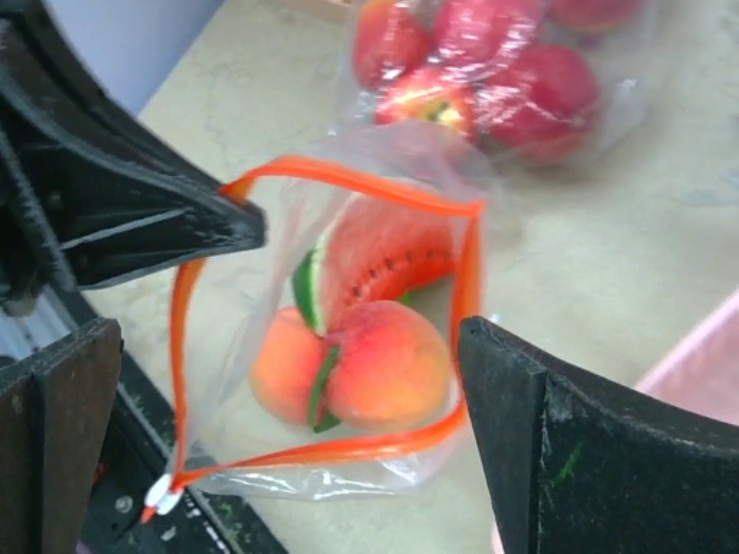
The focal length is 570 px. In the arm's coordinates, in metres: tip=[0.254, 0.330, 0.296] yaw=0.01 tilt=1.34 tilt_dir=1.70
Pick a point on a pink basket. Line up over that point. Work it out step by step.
Pink basket: at (694, 362)
Where the gripper would land: (494, 441)
Error right in the picture ≈ 0.117 m
Error up in the picture ≈ 0.028 m
Picture right, in the arm's axes = (cos(yaw), sin(yaw)) = (cos(0.01), sin(0.01)) = (1.000, 0.010)
Picture up, in the arm's axes = (-sin(yaw), cos(yaw)) = (-0.010, 1.000)
Move = error right · picture right + error up · picture up = 0.117 · (1.000, 0.010) + 0.028 · (-0.010, 1.000) = (0.117, 0.029) m
Target = tip + move = (0.254, 0.330) + (0.117, 0.029) = (0.371, 0.359) m
Length of the move = √(0.117² + 0.029²) = 0.121 m
Lined up before the move (within 0.02 m)? 0.121 ≥ 0.02, so no
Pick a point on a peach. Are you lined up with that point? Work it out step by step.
Peach: at (390, 377)
Where the gripper would land: (494, 441)
Error right in the picture ≈ -0.023 m
Error up in the picture ≈ 0.019 m
Picture right, in the arm's axes = (cos(yaw), sin(yaw)) = (cos(0.01), sin(0.01)) = (1.000, 0.010)
Picture up, in the arm's axes = (-sin(yaw), cos(yaw)) = (-0.010, 1.000)
Move = error right · picture right + error up · picture up = -0.023 · (1.000, 0.010) + 0.019 · (-0.010, 1.000) = (-0.023, 0.019) m
Target = tip + move = (0.254, 0.330) + (-0.023, 0.019) = (0.231, 0.349) m
Length of the move = √((-0.023)² + 0.019²) = 0.030 m
Lined up (within 0.02 m)? 0.030 ≥ 0.02, so no
